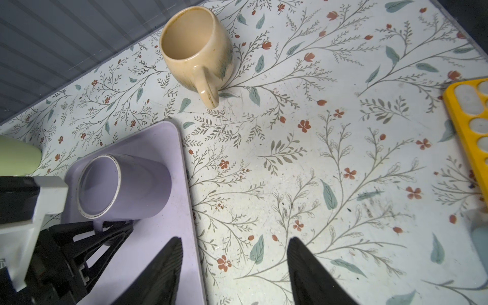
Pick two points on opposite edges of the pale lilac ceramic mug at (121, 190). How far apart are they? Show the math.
Physical size ≈ 8.2 cm
Endpoints: (121, 154), (121, 220)
Size in the image = 220 − 154 = 66 px
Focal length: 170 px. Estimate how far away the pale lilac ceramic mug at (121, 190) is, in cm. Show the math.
Depth = focal length × physical size ÷ size in the image = 170 × 8.2 ÷ 66 = 21.1 cm
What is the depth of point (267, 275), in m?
0.210
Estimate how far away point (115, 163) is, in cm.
21.1
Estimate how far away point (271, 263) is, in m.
0.212
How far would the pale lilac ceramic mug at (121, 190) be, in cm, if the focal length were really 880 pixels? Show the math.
Depth = focal length × physical size ÷ size in the image = 880 × 8.2 ÷ 66 = 109.3 cm
